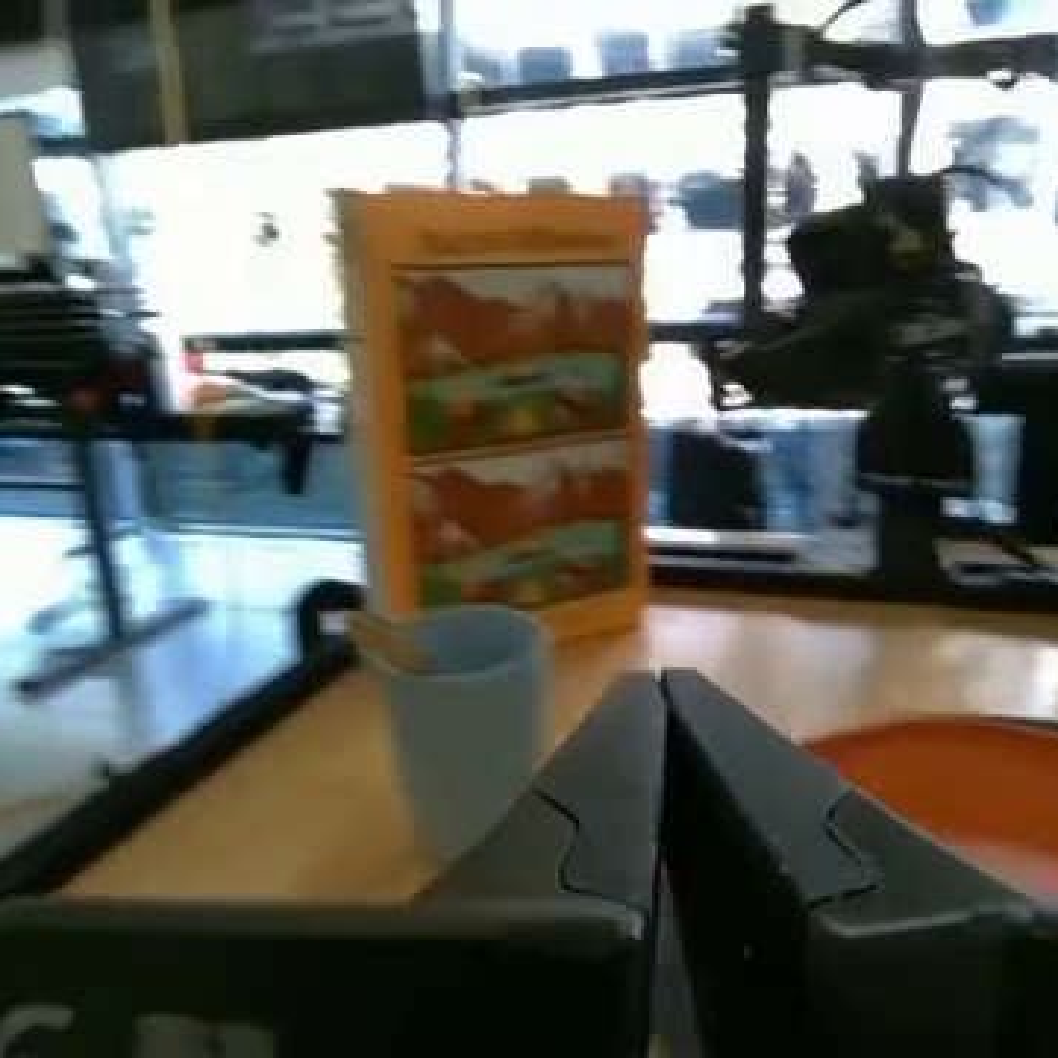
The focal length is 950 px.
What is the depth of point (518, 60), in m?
3.55
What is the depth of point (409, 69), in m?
3.66
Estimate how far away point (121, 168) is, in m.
3.98
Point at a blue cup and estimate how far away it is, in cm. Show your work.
Location: (468, 706)
Endpoints: (396, 747), (544, 709)
Size in the image = √((544 - 396)² + (747 - 709)²) = 153 px
Actual size ≈ 6.5 cm
Depth = focal length × actual size / size in the image = 950 × 6.5 / 153 = 40.4 cm
